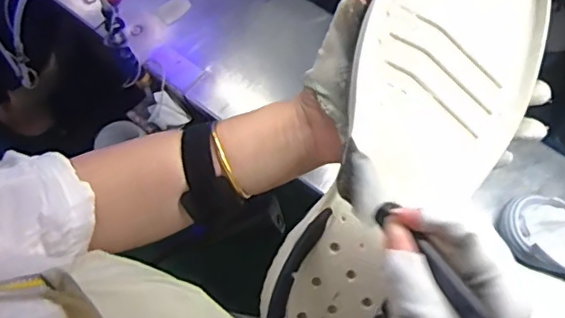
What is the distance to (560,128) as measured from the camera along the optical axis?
765 mm

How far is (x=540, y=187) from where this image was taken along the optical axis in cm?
69.1

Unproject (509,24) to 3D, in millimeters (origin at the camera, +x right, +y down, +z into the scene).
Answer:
(152, -90, 348)

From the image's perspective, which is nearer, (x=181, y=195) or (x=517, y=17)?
(x=517, y=17)

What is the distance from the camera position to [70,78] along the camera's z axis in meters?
1.171

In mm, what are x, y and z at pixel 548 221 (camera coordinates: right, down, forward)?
(324, 77, 637)

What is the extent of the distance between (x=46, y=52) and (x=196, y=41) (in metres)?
0.416

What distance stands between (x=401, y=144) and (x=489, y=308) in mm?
126

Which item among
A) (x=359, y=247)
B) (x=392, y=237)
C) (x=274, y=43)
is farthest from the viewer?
(x=274, y=43)

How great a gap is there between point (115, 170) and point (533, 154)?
54.9 centimetres

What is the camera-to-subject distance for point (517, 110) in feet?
1.177

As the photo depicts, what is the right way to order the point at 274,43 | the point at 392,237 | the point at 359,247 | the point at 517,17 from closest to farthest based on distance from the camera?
the point at 392,237
the point at 517,17
the point at 359,247
the point at 274,43

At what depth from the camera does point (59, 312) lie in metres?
0.267

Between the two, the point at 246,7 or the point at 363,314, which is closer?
the point at 363,314

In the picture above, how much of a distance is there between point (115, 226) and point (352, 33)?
211 millimetres

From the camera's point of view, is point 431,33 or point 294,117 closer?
point 431,33

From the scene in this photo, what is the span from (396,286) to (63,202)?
0.216 m

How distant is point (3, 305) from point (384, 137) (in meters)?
0.229

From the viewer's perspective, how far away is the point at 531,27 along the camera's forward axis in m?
0.344

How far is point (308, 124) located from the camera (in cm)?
39.0

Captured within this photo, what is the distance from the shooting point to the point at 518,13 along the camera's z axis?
0.344m

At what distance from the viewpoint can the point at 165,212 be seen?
411 mm

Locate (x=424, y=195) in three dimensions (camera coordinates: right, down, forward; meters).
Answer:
(0.097, 0.024, 0.364)
